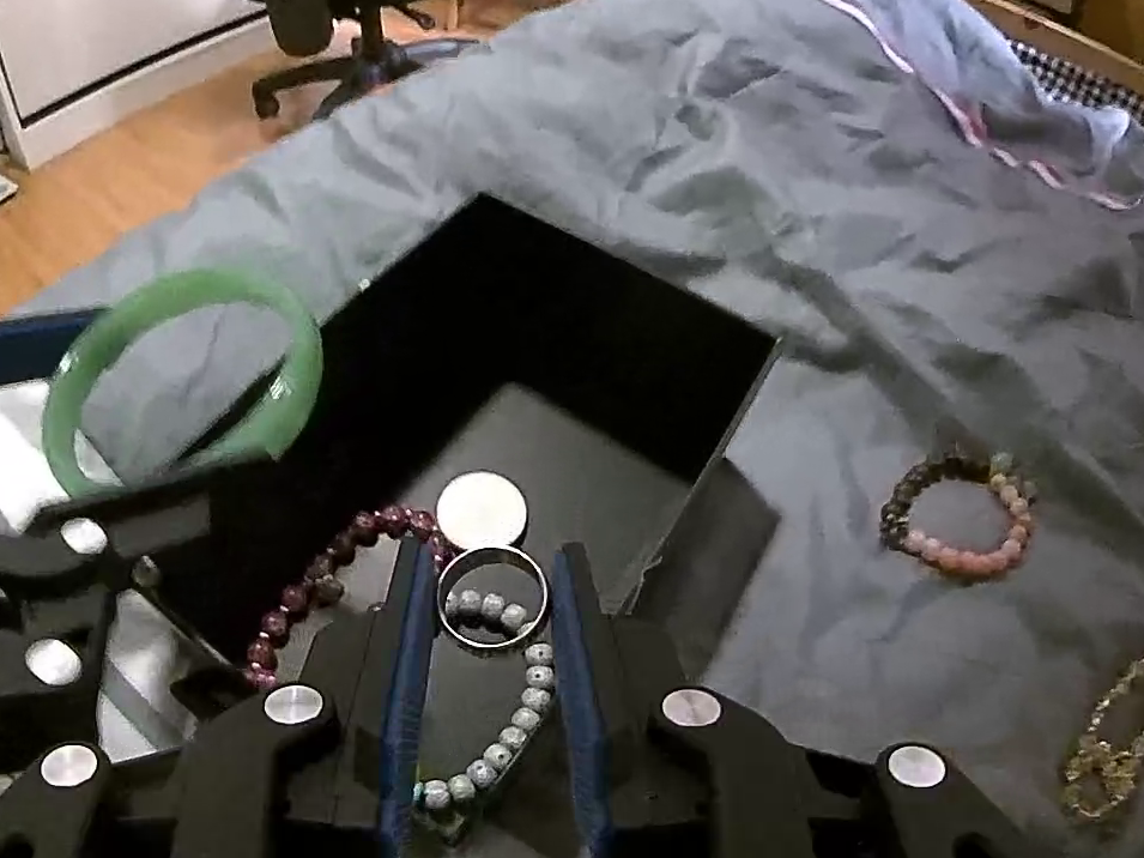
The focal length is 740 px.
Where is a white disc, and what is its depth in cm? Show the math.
Position in the image: (479, 509)
Endpoints: (436, 510), (526, 510)
Apparent size = 526 − 436 = 90 px
Actual size ≈ 3.0 cm
Depth = focal length × actual size / apparent size = 740 × 3.0 / 90 = 24.7 cm
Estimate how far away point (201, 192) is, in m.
0.317
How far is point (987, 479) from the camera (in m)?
0.254
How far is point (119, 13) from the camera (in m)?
1.628
